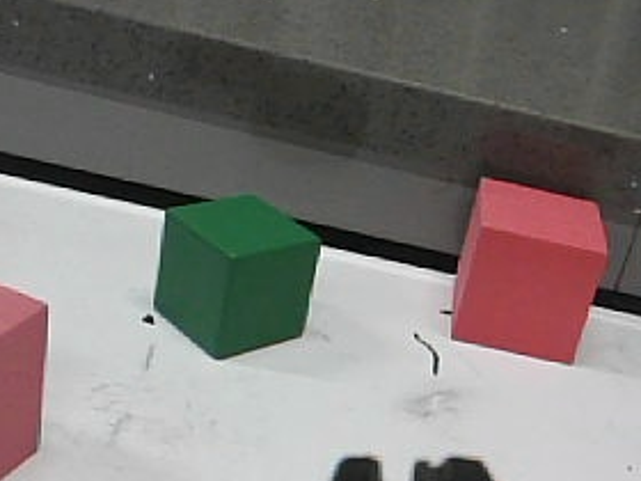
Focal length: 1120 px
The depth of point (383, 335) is 0.51 metres.
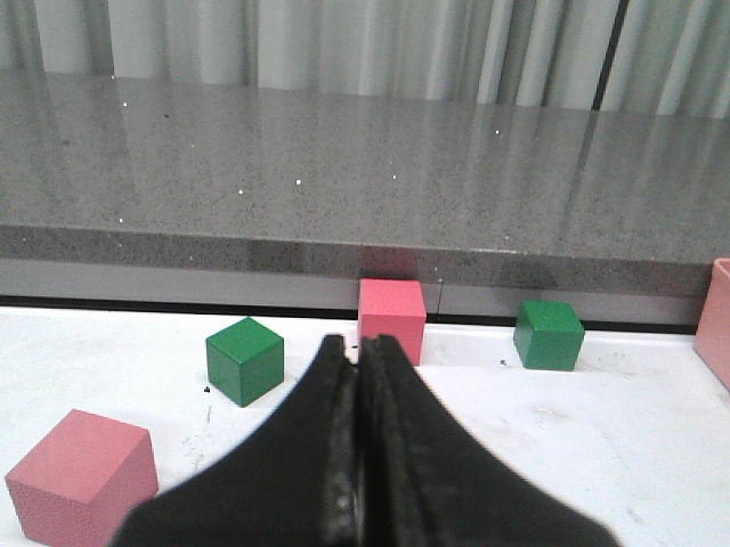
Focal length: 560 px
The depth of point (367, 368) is 0.11 metres.
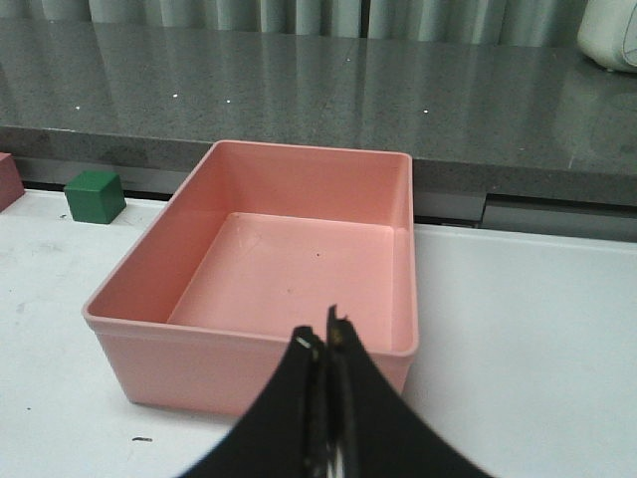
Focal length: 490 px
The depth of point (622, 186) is 0.57 metres.
